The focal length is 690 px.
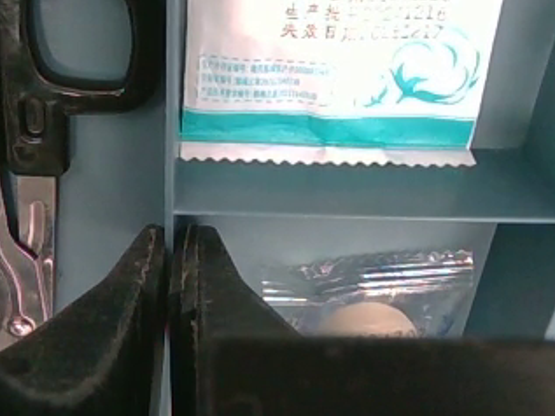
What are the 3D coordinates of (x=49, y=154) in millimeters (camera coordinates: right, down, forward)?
(-48, -11, 140)

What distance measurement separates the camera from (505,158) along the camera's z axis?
15.4 centimetres

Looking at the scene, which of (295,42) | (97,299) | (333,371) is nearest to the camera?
(333,371)

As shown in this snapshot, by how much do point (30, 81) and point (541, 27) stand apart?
0.102 m

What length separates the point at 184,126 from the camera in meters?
0.134

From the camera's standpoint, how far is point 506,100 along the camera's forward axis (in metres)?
0.148

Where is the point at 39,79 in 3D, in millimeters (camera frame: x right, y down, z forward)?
(-46, -25, 129)

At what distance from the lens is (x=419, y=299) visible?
17.7cm

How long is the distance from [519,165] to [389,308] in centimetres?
4.9

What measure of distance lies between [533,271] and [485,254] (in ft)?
0.054

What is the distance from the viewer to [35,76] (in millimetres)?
129

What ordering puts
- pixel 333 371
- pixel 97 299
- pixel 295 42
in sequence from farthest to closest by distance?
pixel 295 42
pixel 97 299
pixel 333 371

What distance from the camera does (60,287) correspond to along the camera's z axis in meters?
0.173

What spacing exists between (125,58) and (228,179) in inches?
1.24

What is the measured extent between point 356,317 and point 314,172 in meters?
0.051

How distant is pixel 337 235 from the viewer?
6.35 inches

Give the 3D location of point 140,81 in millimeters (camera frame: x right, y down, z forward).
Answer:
(-27, -25, 133)

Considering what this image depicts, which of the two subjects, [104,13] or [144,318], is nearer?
[144,318]

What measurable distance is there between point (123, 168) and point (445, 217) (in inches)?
2.69

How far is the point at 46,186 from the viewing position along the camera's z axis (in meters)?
0.146

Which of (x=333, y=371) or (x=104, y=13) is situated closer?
(x=333, y=371)

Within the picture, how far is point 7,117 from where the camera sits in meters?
0.133
